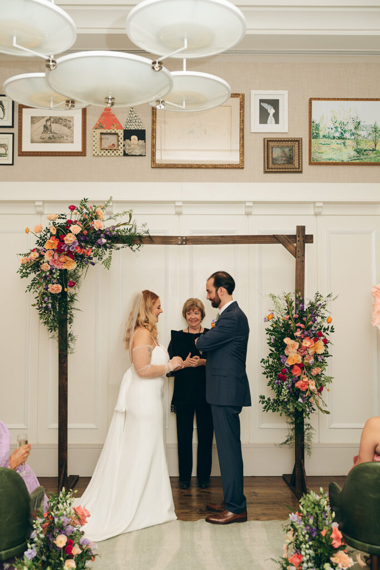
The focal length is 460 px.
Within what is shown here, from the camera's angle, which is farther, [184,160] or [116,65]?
[184,160]

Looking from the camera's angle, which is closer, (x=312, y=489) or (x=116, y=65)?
(x=116, y=65)

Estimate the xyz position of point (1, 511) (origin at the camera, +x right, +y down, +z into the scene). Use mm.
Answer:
(-849, 1021, 2090)

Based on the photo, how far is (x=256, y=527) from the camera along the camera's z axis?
3.36 m

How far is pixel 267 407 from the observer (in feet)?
13.1

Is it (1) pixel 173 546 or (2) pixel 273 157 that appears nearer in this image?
(1) pixel 173 546

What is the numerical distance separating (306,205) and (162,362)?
223 cm

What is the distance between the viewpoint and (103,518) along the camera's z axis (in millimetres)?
3342

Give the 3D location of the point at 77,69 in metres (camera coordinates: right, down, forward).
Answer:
(-0.45, -0.85, 1.84)

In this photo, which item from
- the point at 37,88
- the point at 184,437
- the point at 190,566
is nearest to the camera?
the point at 37,88

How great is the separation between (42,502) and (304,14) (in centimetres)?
438

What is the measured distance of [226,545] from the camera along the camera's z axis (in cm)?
312

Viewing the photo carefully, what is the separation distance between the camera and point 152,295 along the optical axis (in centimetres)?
375

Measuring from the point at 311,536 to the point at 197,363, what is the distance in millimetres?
1934

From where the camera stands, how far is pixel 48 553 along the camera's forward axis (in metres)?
2.16

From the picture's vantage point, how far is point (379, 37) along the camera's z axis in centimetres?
428

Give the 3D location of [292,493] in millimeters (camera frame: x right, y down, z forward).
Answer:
(889, 1809, 4031)

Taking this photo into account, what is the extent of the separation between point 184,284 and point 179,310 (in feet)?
0.87

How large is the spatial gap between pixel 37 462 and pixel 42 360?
0.98 metres

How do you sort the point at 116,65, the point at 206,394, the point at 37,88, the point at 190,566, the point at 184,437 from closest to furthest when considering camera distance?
the point at 116,65 < the point at 37,88 < the point at 190,566 < the point at 206,394 < the point at 184,437

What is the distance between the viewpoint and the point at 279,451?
451cm

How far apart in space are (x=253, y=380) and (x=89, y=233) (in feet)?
6.92

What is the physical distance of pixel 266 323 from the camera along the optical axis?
15.1 feet
